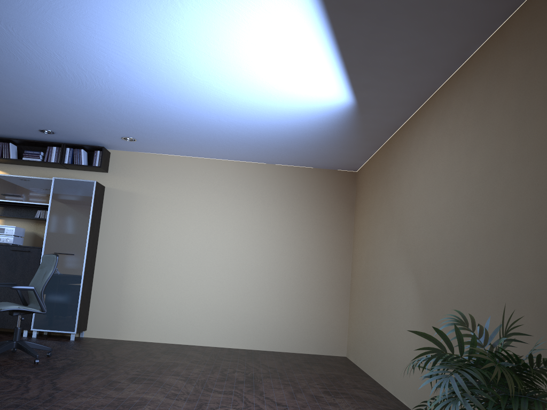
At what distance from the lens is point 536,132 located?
2.82 meters

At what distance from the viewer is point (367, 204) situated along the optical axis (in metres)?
6.99

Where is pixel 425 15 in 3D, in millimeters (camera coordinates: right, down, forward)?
(1064, -1417, 3314)

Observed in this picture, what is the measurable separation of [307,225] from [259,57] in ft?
13.2

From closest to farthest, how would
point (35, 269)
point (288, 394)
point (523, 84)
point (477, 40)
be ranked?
point (523, 84)
point (477, 40)
point (288, 394)
point (35, 269)

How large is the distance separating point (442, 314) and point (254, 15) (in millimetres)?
2815

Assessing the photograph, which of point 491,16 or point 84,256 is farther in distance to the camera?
point 84,256

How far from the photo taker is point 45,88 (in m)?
5.28

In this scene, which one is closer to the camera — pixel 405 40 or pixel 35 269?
pixel 405 40

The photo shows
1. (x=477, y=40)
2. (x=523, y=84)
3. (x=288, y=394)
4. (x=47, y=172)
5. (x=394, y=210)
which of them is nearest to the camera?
(x=523, y=84)

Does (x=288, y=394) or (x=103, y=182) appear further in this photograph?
(x=103, y=182)

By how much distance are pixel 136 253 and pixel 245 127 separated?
2.95 m

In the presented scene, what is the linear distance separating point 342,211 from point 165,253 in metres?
2.97

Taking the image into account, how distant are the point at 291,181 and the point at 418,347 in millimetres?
4028

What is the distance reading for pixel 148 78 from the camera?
478 cm

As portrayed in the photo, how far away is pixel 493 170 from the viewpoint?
3.30 m

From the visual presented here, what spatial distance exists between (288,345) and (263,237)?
177cm

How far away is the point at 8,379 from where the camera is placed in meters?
4.41

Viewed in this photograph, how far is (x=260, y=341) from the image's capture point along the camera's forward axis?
7.51 metres

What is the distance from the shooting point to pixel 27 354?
5643mm

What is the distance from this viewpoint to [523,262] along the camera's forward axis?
9.32ft

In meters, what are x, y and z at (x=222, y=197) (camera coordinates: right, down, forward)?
(-0.84, -0.33, 7.78)

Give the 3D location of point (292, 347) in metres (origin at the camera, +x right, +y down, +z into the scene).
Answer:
(0.31, 2.06, 7.53)
